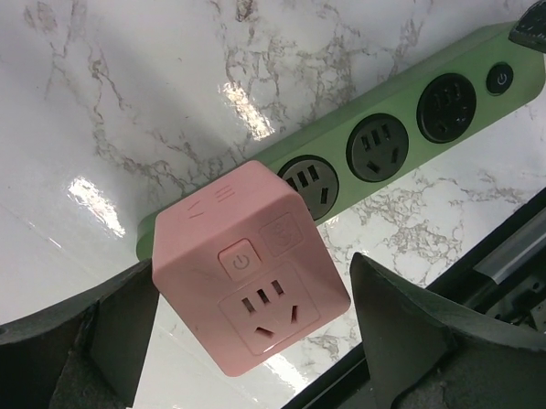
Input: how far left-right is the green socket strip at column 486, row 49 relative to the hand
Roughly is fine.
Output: 5 in to the right
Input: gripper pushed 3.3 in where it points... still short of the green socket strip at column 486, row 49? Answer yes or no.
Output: Yes
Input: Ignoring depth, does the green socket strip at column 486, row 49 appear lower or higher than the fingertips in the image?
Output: Higher
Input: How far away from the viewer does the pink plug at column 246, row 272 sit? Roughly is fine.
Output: 5 in
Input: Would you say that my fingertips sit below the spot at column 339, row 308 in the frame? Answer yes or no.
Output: No
